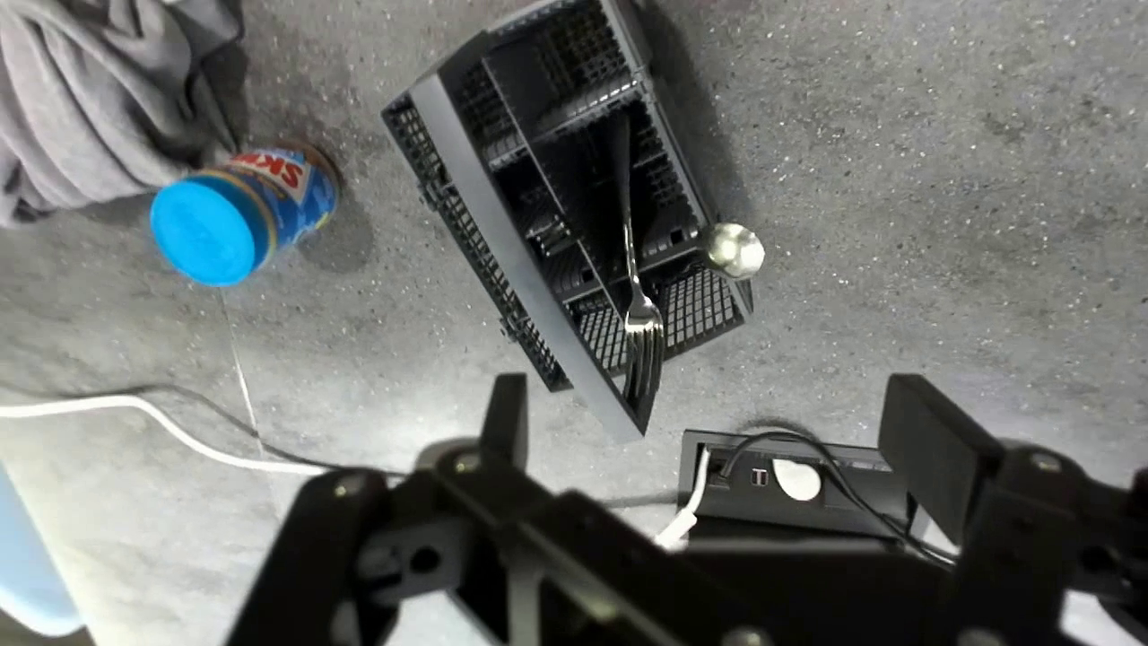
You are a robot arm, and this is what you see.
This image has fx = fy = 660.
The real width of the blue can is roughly 67 mm.
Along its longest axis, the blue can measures 140 mm.
